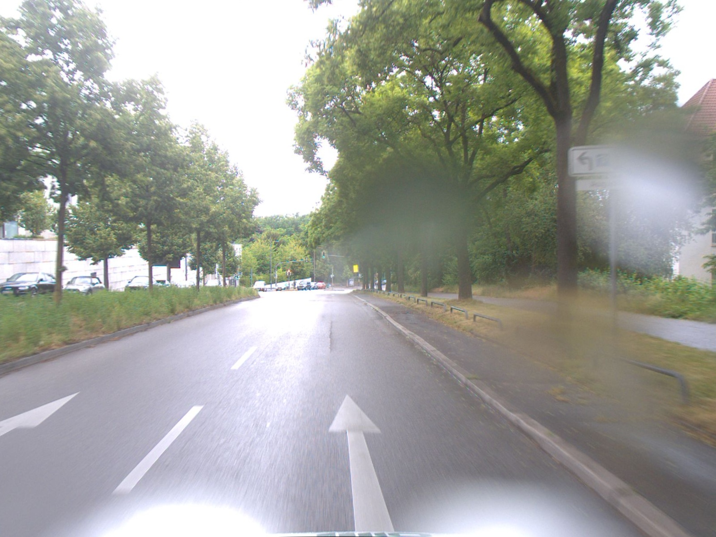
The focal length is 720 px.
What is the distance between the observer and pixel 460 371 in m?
10.4

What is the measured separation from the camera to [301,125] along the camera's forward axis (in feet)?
76.9

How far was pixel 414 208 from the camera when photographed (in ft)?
80.9

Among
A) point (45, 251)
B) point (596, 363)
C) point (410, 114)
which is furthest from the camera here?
point (45, 251)

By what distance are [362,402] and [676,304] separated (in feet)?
44.6

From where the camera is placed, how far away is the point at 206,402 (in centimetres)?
800

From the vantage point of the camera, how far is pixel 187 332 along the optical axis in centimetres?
1720

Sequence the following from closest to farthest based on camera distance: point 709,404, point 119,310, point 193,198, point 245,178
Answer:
1. point 709,404
2. point 119,310
3. point 193,198
4. point 245,178

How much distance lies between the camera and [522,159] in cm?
2749

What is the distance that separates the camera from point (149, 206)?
23.7 metres

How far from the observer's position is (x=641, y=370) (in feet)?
30.1

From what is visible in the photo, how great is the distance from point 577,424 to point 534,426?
1.24ft

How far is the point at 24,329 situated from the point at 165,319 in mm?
8312

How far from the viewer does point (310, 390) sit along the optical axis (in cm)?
893

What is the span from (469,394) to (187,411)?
3.49 metres

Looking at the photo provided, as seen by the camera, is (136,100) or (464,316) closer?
(136,100)

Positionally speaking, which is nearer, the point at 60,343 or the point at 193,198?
the point at 60,343

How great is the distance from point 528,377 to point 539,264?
32.5 meters

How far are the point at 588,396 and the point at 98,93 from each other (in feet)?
43.5

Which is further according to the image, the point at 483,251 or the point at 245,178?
the point at 483,251

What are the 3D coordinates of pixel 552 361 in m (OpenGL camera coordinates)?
(2.87, -1.31, -10.75)

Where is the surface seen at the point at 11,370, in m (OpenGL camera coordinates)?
(-5.08, -1.43, -10.47)

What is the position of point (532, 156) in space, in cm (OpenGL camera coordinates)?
(570, 348, -2372)
